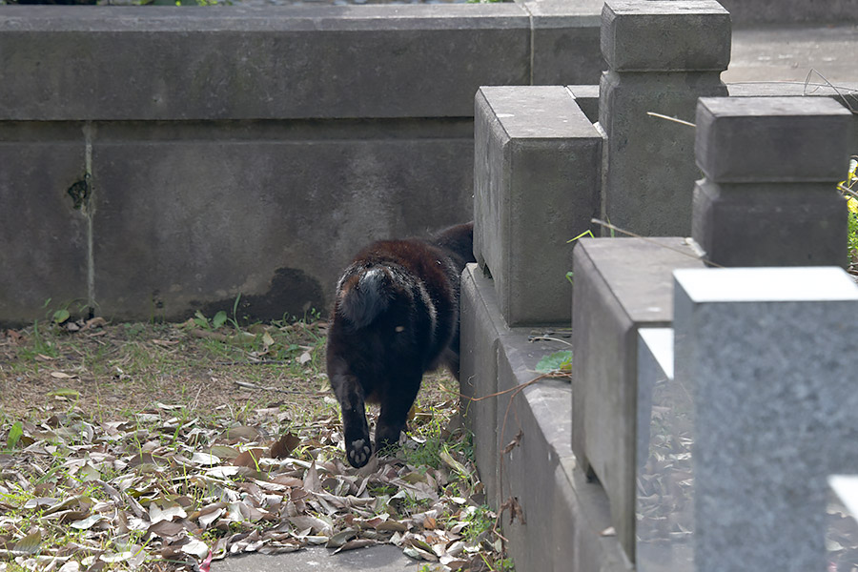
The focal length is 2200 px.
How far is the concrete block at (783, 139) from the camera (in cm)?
457.8
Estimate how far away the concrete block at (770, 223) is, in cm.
473.8
